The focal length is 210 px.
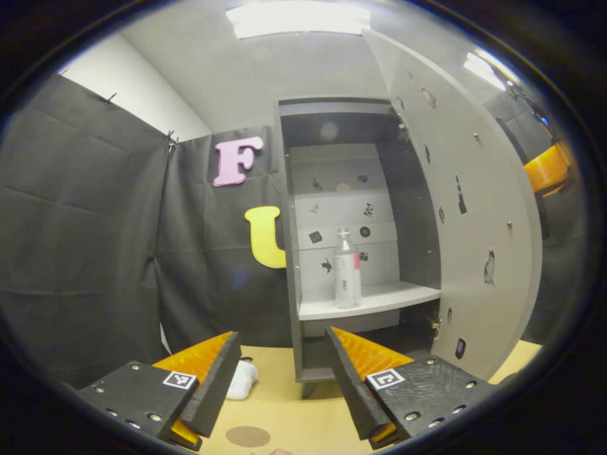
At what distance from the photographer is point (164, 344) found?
29.49 inches

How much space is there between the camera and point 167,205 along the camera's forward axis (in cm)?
93.9

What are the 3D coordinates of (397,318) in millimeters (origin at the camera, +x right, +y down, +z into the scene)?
(355, 375, 618)

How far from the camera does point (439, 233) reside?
414mm

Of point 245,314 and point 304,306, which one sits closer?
point 304,306

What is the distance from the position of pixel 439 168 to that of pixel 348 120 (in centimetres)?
34.2

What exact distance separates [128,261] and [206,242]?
0.425 meters

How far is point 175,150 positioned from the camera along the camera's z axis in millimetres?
1063

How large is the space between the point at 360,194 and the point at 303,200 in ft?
0.715

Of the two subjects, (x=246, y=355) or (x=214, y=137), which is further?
(x=214, y=137)

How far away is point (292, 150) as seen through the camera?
79.6 centimetres

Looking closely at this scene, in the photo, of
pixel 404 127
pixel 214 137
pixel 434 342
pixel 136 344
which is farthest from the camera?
pixel 214 137

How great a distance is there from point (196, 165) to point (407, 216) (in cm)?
111.6

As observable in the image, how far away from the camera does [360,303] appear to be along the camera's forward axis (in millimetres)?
442

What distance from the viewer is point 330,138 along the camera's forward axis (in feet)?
2.352

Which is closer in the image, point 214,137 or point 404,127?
point 404,127

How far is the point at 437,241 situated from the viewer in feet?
1.396

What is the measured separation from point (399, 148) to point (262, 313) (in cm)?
92.4

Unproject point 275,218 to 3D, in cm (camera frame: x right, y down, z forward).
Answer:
(-12.5, -4.4, 91.3)

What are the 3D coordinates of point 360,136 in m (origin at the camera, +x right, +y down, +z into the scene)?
(0.226, -0.397, 0.688)

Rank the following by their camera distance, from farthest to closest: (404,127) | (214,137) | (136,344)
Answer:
(214,137) > (136,344) > (404,127)

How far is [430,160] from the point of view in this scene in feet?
1.312

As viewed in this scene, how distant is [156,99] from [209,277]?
2065 millimetres
